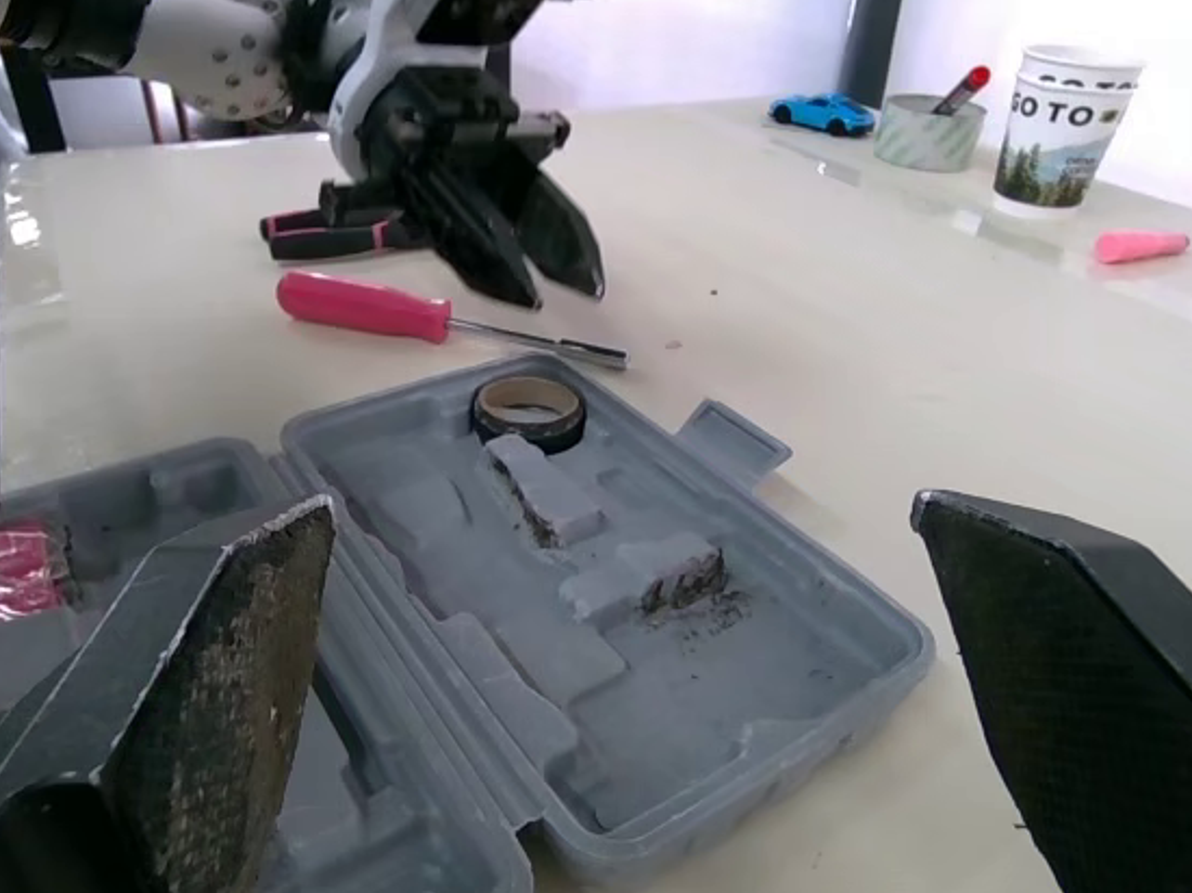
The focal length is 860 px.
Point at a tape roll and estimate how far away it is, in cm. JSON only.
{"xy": [540, 410], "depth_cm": 32.6}
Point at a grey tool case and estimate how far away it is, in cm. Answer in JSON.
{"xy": [508, 686], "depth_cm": 22.4}
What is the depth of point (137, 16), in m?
0.315
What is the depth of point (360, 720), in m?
0.210
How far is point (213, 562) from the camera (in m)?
0.071
